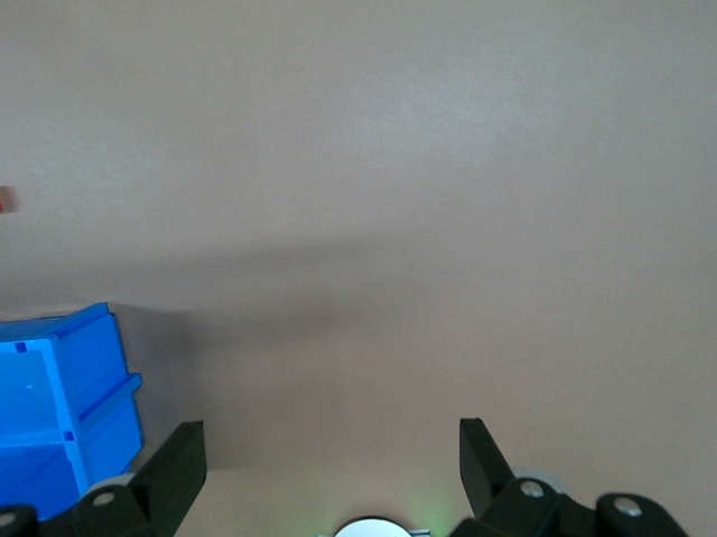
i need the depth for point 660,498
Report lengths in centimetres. approx. 65.6 centimetres
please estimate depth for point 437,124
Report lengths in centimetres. approx. 55.3 centimetres
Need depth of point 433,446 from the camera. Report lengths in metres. approx. 0.657 metres
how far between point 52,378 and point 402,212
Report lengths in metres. approx. 0.468 metres
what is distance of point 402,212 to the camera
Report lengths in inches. approx. 22.9 inches
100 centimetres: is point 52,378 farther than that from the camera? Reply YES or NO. NO
